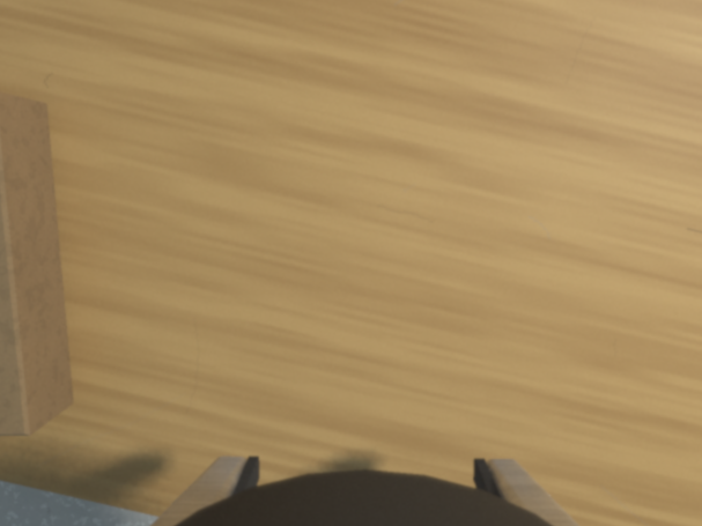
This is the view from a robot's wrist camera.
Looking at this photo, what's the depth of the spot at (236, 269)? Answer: 154 millimeters.
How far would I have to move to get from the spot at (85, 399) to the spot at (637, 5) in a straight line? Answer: 178 millimeters.
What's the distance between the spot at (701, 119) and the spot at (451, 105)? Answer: 64 millimeters.
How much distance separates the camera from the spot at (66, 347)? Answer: 156 millimeters.
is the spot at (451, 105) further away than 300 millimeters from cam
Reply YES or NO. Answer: NO.
